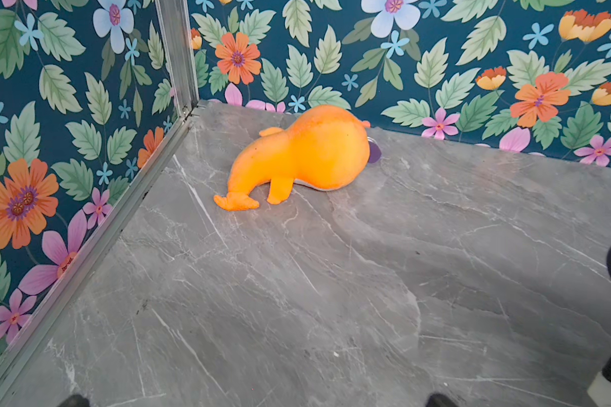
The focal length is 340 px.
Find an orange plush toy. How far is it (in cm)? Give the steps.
Pixel: (318, 154)
Endpoints: (228, 183), (366, 133)
Span in the image = sqrt((366 - 228)**2 + (183 - 133)**2) = 147 px
Physical span ~ 19.6 cm
Depth = focal length * physical span / span in the image = 340 * 19.6 / 147 = 45.3 cm
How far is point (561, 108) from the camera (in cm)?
51.2
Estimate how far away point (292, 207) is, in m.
0.479
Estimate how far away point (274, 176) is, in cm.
47.8
